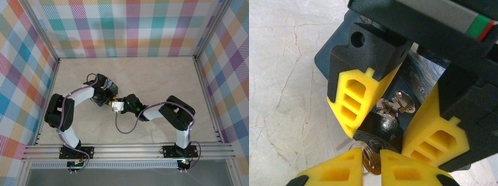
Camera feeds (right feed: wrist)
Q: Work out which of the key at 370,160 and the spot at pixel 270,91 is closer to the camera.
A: That's the key at 370,160.
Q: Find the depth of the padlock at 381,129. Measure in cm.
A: Depth: 9.6 cm.
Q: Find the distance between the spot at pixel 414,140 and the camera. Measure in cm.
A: Estimated at 8.0 cm.
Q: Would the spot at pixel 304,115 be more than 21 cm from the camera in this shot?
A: no
